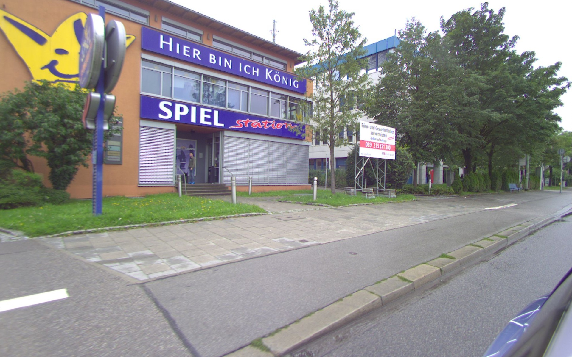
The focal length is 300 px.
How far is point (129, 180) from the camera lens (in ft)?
45.2

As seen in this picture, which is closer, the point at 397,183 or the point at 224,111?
the point at 397,183

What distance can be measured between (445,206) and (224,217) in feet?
32.1

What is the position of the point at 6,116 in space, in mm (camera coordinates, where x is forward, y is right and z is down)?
(8891, -8280, -1702)

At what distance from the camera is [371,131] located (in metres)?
13.4

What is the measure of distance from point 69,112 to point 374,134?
11.7m

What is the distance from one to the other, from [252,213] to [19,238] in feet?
15.8

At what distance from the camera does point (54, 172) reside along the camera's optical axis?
33.4 feet

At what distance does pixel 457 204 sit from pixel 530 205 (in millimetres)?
4882

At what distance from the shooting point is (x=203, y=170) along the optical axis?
18430mm

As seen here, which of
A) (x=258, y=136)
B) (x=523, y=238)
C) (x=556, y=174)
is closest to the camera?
(x=523, y=238)

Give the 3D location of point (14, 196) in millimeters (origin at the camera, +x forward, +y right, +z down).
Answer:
(8315, -7533, 587)

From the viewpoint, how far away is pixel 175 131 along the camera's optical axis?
17296 millimetres

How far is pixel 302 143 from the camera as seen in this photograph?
21046 millimetres

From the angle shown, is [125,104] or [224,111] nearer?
[125,104]

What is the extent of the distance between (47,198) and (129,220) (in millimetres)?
5349

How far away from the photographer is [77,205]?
8959 mm

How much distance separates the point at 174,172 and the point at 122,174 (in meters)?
3.82

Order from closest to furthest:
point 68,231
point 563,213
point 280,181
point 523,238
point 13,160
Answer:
1. point 68,231
2. point 523,238
3. point 13,160
4. point 563,213
5. point 280,181

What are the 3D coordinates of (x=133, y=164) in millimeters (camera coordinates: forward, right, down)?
(13896, -6974, -482)

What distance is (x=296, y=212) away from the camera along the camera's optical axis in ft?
29.4

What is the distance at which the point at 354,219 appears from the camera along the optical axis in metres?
8.30
